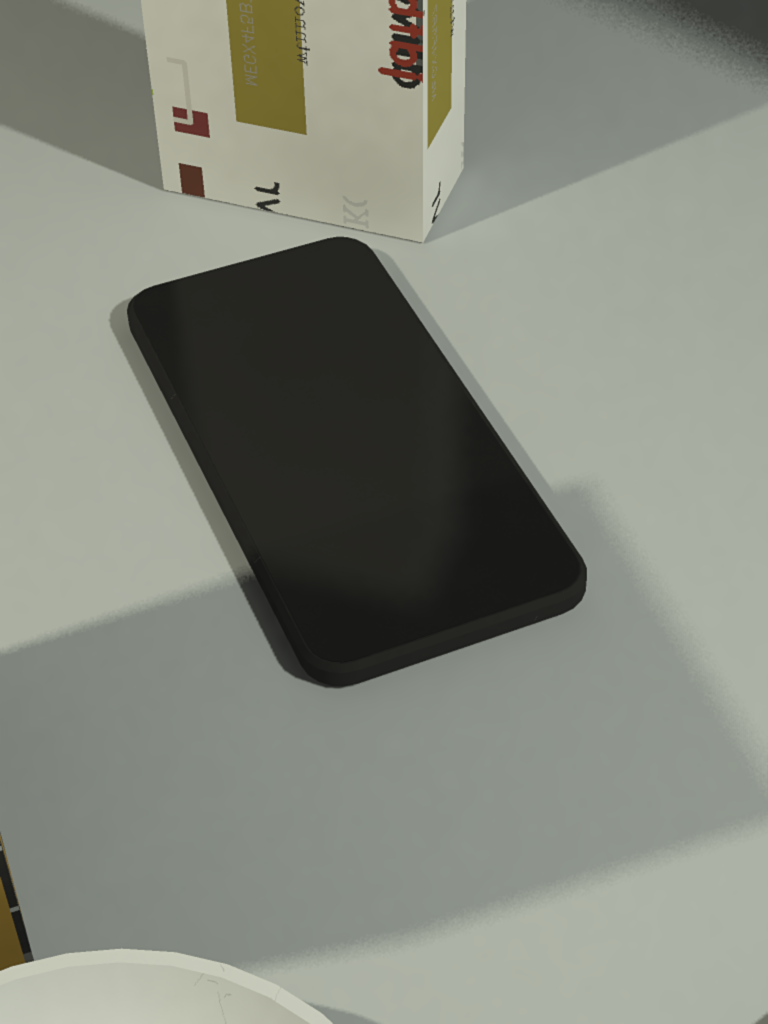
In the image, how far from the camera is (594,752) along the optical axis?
17.00 inches

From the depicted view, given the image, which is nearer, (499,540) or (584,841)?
(584,841)

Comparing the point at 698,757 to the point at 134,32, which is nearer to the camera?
the point at 698,757

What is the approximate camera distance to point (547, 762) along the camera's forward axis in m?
0.430

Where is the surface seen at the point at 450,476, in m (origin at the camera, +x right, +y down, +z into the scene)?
(0.017, -0.009, 0.483)

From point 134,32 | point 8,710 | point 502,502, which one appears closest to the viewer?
point 8,710

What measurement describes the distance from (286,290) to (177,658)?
0.431 ft

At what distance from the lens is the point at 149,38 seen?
54.5 centimetres

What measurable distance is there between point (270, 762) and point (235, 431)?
0.103m

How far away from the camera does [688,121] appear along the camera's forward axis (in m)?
0.606

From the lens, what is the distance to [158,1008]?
0.367 meters

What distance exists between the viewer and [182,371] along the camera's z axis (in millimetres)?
513

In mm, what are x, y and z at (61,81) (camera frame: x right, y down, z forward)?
(-108, -144, 628)

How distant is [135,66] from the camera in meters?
0.634

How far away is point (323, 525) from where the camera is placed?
47.2 cm

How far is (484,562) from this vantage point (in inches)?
18.20

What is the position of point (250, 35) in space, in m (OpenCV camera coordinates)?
(-0.038, -0.135, 0.532)

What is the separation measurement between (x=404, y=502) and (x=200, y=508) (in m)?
0.054

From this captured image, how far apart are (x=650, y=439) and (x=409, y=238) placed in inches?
4.25

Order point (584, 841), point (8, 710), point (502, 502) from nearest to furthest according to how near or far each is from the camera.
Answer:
point (584, 841) → point (8, 710) → point (502, 502)

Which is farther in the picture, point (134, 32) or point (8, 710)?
point (134, 32)

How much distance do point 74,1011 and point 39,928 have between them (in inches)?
1.50

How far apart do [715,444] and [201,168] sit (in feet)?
0.599
